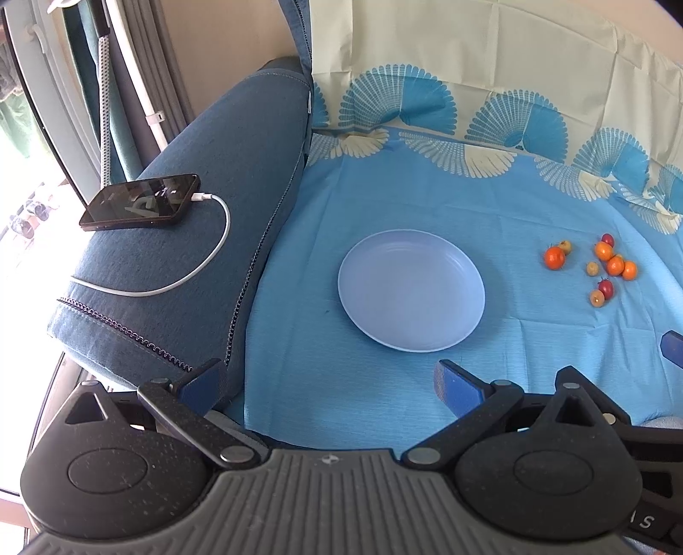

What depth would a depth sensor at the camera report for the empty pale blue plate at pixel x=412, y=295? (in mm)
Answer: 419 mm.
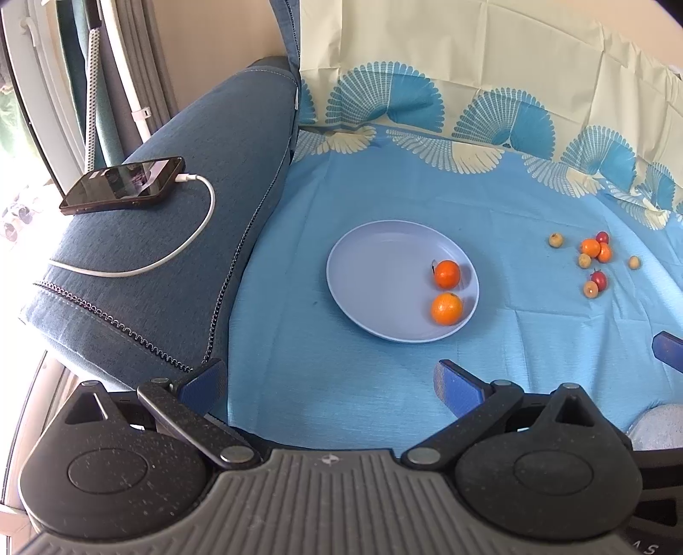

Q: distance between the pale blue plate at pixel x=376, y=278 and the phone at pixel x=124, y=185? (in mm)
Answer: About 328 mm, straight-line.
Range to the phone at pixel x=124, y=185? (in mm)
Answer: Around 277 mm.
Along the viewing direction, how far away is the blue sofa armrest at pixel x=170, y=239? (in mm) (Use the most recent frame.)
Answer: That's 274 mm.
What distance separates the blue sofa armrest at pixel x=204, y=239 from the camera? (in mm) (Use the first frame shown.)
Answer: 316 mm from the camera.
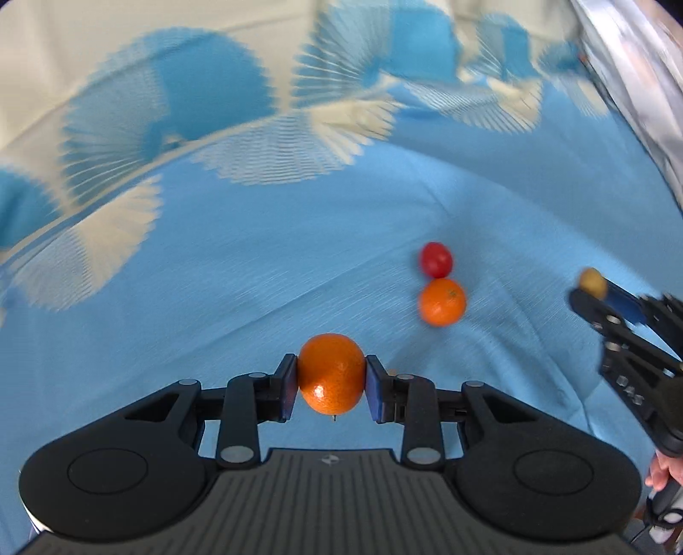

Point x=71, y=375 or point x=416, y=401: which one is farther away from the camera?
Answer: Point x=71, y=375 sits farther back.
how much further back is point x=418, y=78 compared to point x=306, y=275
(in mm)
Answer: I'd say 108 mm.
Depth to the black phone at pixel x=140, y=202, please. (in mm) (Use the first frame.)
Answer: Roughly 306 mm from the viewpoint.
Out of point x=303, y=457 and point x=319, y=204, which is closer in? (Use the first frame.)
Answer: Point x=303, y=457.
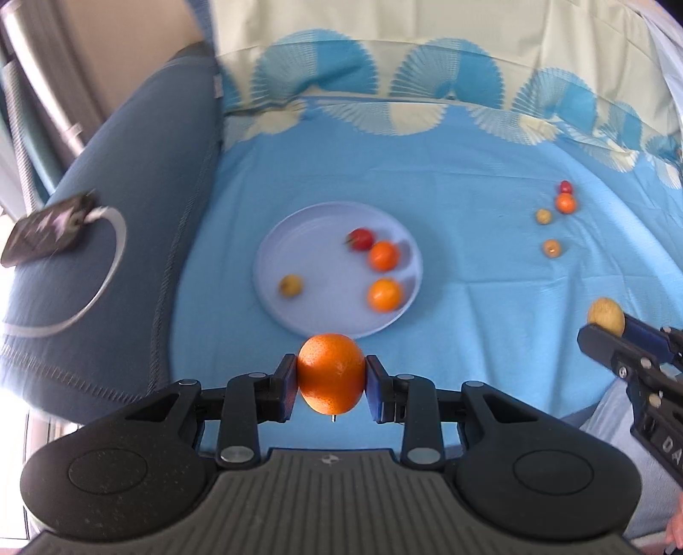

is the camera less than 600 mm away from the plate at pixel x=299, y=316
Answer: Yes.
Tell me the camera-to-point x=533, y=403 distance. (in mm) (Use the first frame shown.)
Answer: Point x=533, y=403 sits about 81 mm away.
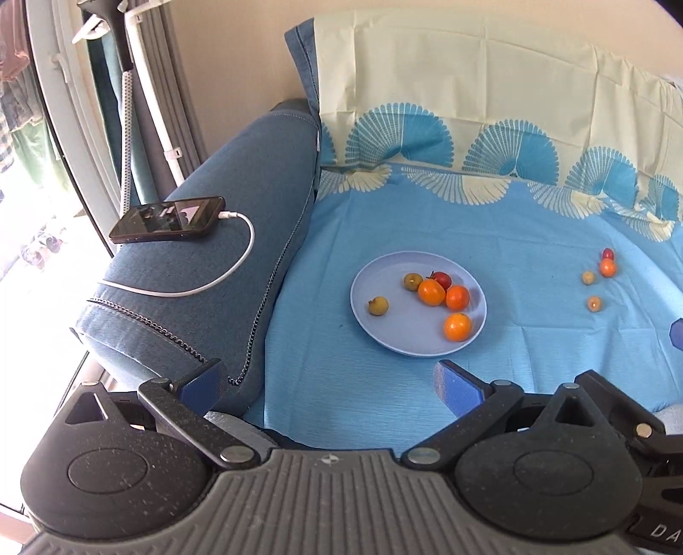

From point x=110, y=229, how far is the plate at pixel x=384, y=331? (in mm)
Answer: They're about 1039 mm apart.
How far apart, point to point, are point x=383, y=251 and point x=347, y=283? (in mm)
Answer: Approximately 100 mm.
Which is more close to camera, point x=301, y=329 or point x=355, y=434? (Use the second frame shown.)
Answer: Should be point x=355, y=434.
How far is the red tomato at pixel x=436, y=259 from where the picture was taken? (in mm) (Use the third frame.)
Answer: The depth is 243 mm.
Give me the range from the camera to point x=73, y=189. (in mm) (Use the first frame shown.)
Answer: Roughly 756 mm.
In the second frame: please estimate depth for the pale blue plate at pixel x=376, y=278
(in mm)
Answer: That's 411 mm.
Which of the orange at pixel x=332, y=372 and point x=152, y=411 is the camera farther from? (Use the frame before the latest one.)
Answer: That's the orange at pixel x=332, y=372.
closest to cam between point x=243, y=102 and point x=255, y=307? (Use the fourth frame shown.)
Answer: Point x=255, y=307 is in front.
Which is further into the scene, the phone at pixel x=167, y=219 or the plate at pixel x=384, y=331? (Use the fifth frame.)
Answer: The plate.
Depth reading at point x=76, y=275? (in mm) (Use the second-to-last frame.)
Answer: Close to 235 mm.
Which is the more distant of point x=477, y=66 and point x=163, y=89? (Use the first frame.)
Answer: Point x=163, y=89 lies farther out.
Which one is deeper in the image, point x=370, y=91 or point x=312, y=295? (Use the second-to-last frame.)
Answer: Point x=370, y=91, it's more distant.
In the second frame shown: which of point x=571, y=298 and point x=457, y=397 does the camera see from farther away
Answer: Point x=571, y=298, by depth.
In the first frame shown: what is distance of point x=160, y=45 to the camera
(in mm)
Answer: Point x=160, y=45 sits about 635 mm away.
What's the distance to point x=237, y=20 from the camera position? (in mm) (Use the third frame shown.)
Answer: Estimated at 245 mm.
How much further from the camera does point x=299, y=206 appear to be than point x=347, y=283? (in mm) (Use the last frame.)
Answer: Estimated 79 mm.
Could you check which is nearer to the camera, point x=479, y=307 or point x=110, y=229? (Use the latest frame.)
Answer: I'd say point x=479, y=307.
